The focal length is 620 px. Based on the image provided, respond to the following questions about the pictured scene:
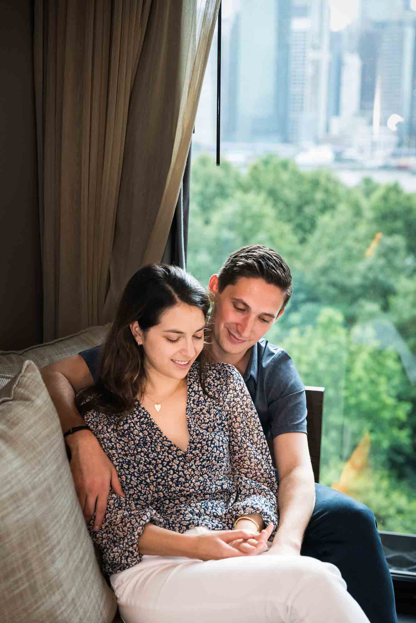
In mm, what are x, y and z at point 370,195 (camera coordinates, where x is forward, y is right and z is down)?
(2221, 584, -416)

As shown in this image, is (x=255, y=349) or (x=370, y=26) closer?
(x=255, y=349)

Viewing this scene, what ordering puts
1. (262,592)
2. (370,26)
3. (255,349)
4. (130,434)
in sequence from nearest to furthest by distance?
(262,592) → (130,434) → (255,349) → (370,26)

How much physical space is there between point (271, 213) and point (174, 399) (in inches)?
41.2

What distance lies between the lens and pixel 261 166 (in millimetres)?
2305

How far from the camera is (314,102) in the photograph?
7.31 ft

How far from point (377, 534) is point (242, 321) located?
0.63 m

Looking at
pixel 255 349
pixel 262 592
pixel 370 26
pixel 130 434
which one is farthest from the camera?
pixel 370 26

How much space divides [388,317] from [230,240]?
2.17ft

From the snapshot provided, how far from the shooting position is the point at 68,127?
2129 millimetres

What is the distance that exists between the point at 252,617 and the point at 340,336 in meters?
1.28

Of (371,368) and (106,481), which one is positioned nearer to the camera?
(106,481)

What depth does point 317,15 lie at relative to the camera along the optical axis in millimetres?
2170

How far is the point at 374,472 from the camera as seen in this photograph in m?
2.36

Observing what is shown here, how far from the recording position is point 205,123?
2.31 m

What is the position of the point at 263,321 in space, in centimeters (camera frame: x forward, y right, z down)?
(170, 15, 3)

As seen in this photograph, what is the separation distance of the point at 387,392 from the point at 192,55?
1.38 meters

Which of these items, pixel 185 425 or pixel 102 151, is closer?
pixel 185 425

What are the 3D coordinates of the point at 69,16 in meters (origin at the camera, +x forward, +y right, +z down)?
(2.06, -0.46, -0.99)

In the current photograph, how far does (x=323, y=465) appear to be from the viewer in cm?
241

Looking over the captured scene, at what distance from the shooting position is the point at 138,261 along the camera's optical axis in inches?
86.5

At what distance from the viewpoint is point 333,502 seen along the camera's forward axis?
157 cm

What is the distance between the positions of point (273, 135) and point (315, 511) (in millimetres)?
1355
